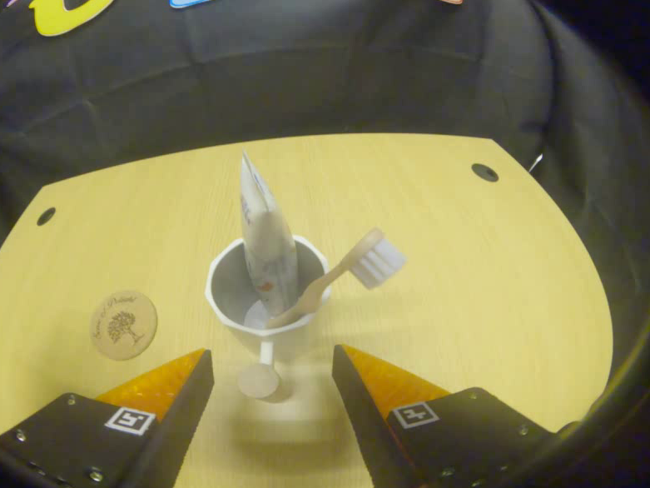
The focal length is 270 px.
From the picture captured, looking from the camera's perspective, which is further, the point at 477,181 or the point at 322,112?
the point at 322,112

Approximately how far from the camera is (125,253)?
0.269 metres

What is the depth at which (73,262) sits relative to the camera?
25.2 centimetres

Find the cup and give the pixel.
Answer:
(269,300)

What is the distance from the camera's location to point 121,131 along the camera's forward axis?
1.556 ft

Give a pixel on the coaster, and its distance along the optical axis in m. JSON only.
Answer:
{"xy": [122, 325], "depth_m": 0.204}

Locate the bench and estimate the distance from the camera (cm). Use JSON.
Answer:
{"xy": [484, 283], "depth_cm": 26.0}

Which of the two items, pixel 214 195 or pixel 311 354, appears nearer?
pixel 311 354

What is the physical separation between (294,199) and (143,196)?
0.234 m

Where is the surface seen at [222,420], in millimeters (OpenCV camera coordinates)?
(-70, 155, 159)

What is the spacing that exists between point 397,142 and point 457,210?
20.0 cm

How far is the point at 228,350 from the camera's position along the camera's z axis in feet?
0.671

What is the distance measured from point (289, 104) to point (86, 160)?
58.0cm

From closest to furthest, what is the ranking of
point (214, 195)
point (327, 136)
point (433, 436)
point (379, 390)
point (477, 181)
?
point (433, 436) < point (379, 390) < point (214, 195) < point (477, 181) < point (327, 136)

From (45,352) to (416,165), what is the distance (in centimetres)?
59.3

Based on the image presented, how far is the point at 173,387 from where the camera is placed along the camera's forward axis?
86mm

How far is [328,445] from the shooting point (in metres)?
0.153

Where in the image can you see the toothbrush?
(365, 251)

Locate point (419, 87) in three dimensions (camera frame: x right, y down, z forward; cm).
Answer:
(22.0, -36.5, 46.5)

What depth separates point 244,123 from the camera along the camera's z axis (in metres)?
0.517

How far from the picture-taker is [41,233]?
0.940 feet

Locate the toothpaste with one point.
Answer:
[264,245]
